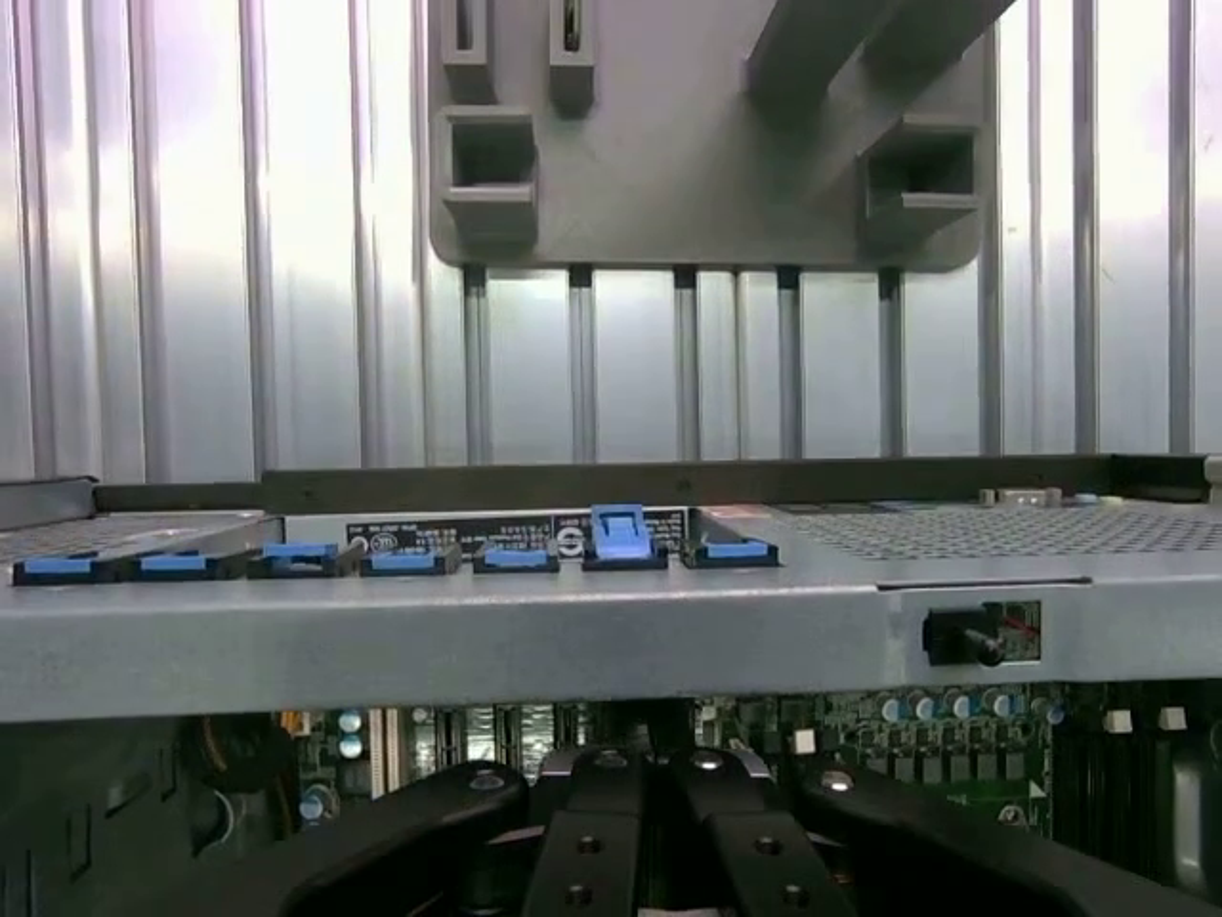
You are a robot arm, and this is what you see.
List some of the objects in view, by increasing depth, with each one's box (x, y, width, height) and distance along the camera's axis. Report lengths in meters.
1. metal server chassis: [0, 458, 1222, 264]; 0.118 m
2. blue latch: [23, 558, 71, 17]; 0.133 m
3. blue latch: [139, 554, 69, 19]; 0.133 m
4. blue latch: [369, 550, 68, 21]; 0.135 m
5. blue latch: [483, 548, 67, 21]; 0.137 m
6. blue latch: [262, 543, 76, 17]; 0.139 m
7. blue latch: [705, 541, 64, 19]; 0.139 m
8. blue latch: [590, 504, 63, 56]; 0.151 m
9. green circuit board: [697, 684, 367, 151]; 0.273 m
10. gray plastic panel: [428, 0, 580, 271]; 0.279 m

